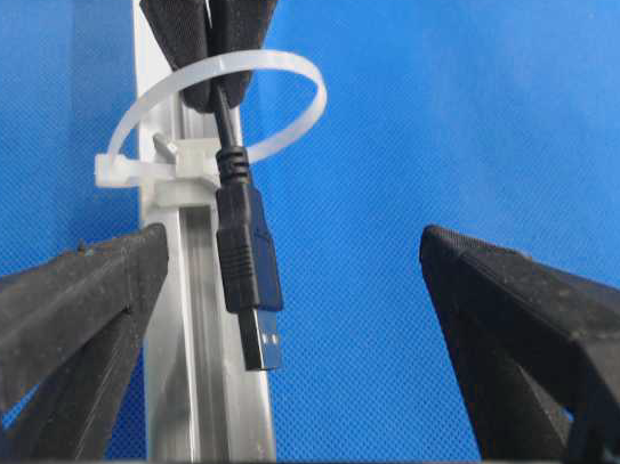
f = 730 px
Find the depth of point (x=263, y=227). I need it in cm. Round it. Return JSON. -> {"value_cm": 16}
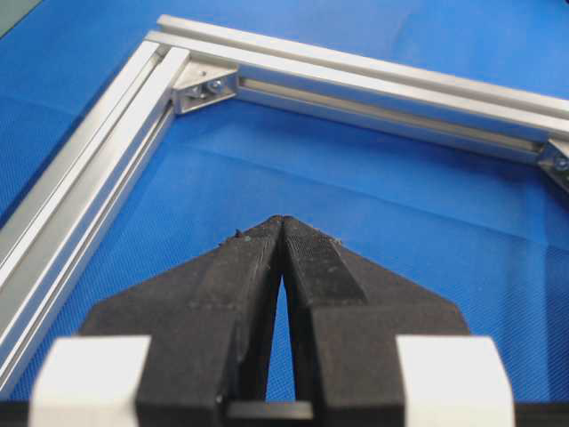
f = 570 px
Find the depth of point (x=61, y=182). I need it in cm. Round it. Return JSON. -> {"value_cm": 25}
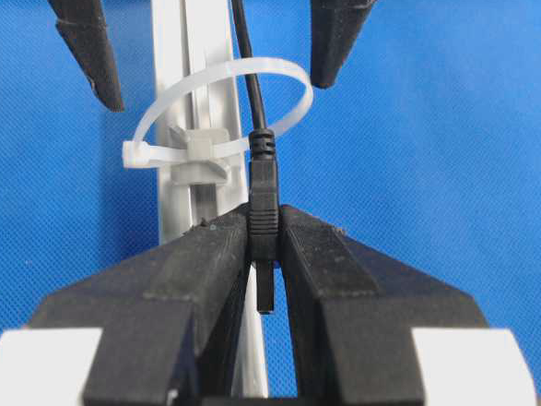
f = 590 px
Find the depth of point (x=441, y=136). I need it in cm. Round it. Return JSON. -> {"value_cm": 24}
